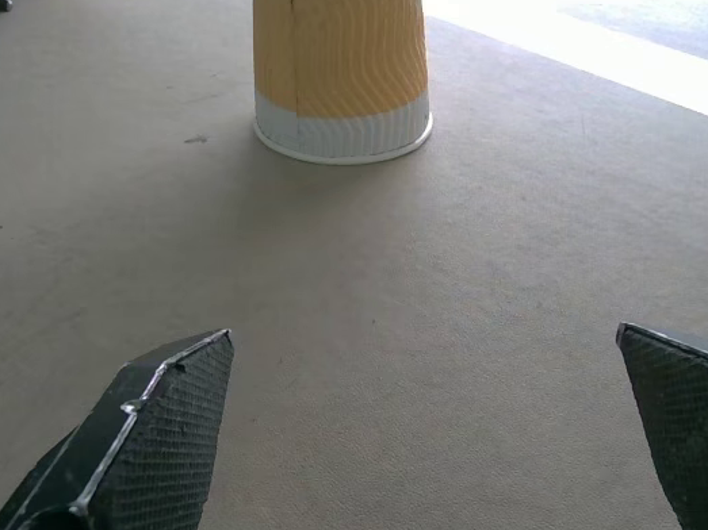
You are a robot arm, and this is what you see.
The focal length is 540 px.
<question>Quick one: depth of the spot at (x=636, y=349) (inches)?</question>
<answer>3.6 in</answer>
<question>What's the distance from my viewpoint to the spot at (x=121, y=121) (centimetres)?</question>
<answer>27.3 cm</answer>
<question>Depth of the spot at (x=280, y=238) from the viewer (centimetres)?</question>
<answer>20.6 cm</answer>
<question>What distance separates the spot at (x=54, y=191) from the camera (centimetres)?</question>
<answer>23.0 cm</answer>
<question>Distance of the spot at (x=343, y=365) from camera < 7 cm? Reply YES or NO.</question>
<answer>NO</answer>
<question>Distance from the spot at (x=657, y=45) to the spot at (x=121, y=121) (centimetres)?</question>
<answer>30.9 cm</answer>
